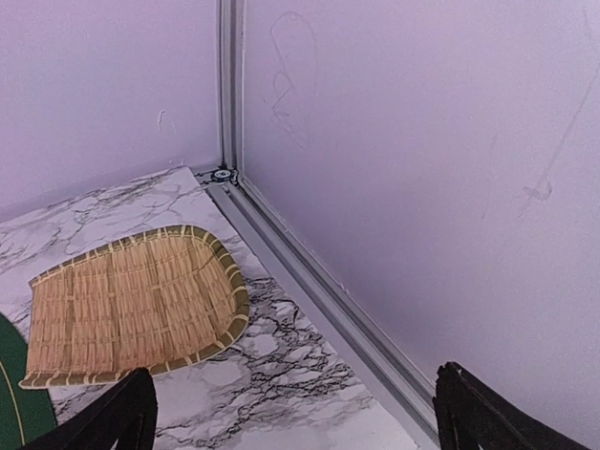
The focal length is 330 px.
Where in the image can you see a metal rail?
(321, 293)

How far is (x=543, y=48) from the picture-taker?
0.132 metres

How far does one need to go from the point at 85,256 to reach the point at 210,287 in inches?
5.43

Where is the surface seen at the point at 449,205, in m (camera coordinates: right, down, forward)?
(0.112, -0.014, 0.230)

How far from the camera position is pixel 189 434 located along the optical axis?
0.198 metres

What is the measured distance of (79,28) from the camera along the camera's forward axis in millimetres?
309

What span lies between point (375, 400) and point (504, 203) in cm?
18.0

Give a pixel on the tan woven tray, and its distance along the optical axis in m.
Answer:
[130,303], 0.276 m

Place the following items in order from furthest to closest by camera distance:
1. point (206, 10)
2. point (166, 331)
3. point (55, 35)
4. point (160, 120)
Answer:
point (160, 120)
point (206, 10)
point (55, 35)
point (166, 331)

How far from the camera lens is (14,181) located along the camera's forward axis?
1.173 feet

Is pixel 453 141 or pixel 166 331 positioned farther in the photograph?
pixel 166 331

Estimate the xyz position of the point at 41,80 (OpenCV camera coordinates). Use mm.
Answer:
(-344, -193, 316)

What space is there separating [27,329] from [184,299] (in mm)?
176

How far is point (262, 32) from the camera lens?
369mm

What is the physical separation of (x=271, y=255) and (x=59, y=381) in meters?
0.262

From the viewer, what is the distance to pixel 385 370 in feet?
0.906

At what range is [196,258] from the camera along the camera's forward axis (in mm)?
315

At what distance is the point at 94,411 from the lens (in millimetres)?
63

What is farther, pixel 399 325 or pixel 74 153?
pixel 74 153
